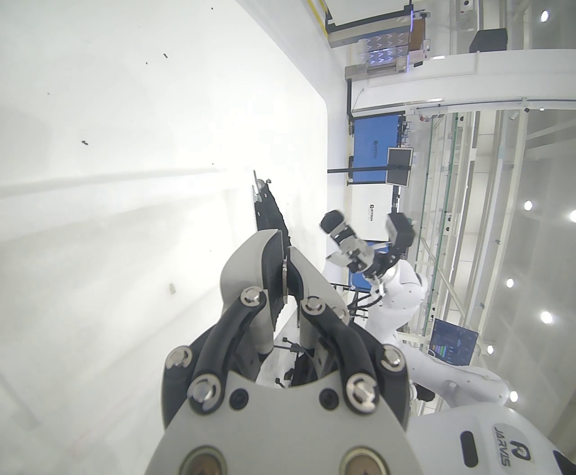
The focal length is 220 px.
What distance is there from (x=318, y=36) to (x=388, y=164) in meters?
1.94

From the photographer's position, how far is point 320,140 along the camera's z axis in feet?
2.21

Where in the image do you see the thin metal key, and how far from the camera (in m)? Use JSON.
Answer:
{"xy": [284, 280], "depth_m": 0.125}

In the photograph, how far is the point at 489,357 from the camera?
401.2 cm

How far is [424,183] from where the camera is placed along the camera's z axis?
447.2 centimetres

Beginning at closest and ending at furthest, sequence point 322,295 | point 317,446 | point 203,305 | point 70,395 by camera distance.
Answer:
point 317,446
point 322,295
point 70,395
point 203,305

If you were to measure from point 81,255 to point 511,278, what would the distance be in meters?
5.62

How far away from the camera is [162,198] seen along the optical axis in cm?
20.6

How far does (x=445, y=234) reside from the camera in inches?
181.34

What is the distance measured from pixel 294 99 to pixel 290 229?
0.30 meters

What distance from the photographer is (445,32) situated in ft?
11.06

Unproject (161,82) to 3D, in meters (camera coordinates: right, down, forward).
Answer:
(-0.121, -0.163, 0.203)

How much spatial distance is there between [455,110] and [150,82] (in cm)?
496.1

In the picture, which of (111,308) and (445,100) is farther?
(445,100)

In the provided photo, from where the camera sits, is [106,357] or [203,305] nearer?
[106,357]

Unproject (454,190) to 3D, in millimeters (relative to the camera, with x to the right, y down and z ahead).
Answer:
(3541, -1154, 4305)

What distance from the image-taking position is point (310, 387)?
0.06 m

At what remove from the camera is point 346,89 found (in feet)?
13.03
